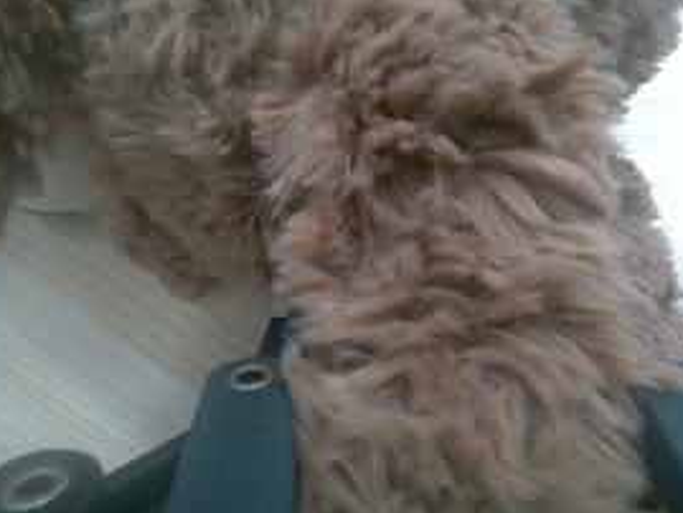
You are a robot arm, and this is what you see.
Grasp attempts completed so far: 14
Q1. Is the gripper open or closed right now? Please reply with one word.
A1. Open

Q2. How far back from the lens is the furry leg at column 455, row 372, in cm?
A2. about 6.5 centimetres

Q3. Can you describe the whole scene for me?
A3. A fluffy brown item that looks like a plush toy fills most of the view, with part of it between the dark jaws of a gripper. Below it on the left is a pale surface with a wood-grain look, and the right edge of the background is bright white.

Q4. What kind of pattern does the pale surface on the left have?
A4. Light wood grain streaks

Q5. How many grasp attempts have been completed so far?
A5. So far, 14 grasp attempts have been completed.

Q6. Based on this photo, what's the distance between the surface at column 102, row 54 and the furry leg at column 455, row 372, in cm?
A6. about 7.3 centimetres

